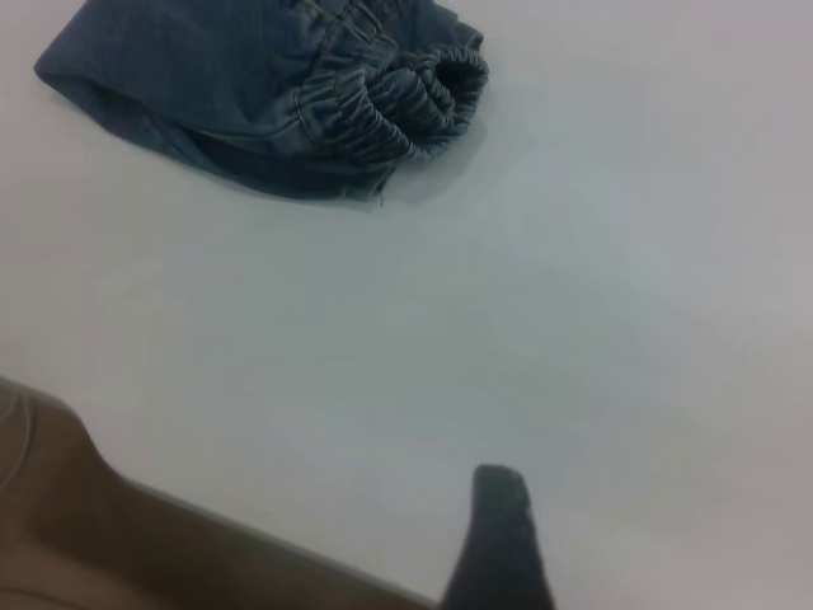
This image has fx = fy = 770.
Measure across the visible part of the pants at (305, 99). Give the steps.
Physical size ≈ 27.9 cm
Opposite edges: (69, 99), (478, 99)
Size in pixels = 478 - 69 = 409 px
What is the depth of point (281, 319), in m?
0.461
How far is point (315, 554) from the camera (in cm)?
39.7
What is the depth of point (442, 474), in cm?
41.7
